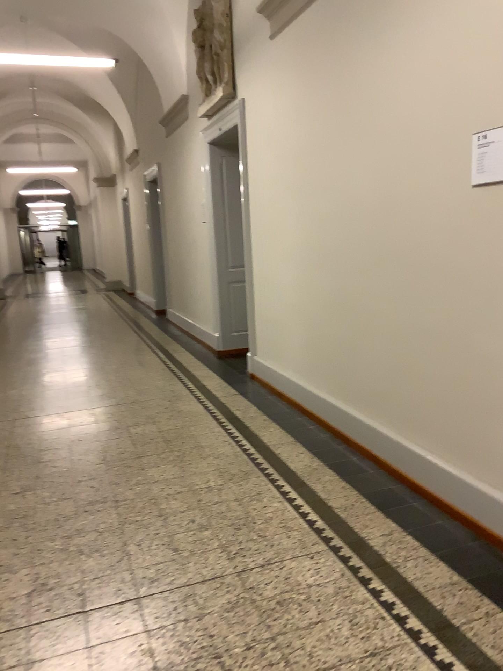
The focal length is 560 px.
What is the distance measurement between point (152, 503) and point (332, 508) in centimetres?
93

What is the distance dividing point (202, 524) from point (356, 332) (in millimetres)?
1469

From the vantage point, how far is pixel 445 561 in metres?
2.27

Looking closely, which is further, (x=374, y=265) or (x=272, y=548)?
(x=374, y=265)

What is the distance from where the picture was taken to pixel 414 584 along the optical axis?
83.9 inches

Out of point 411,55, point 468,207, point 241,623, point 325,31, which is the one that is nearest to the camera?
point 241,623

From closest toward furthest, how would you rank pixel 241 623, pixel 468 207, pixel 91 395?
pixel 241 623
pixel 468 207
pixel 91 395

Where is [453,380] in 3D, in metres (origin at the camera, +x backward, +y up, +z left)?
(-2.59, -0.24, -0.95)

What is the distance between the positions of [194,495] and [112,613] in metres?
0.94

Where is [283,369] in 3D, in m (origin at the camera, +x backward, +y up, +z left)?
(-4.55, -0.34, -0.27)

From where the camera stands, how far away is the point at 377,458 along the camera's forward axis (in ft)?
10.7

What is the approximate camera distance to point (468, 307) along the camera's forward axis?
8.02ft

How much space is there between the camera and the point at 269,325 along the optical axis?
475cm

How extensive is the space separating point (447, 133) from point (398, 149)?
1.26 feet

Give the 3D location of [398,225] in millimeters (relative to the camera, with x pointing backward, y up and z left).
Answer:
(-2885, 533, -767)

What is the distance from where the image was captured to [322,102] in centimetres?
350

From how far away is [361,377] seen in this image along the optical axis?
3.40 meters

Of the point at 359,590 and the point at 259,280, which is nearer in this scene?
the point at 359,590

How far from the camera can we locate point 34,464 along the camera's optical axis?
11.4 ft

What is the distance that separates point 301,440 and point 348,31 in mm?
2486

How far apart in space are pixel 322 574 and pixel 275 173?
10.00 ft

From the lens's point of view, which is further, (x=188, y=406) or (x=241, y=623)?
(x=188, y=406)

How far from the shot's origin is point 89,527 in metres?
2.68
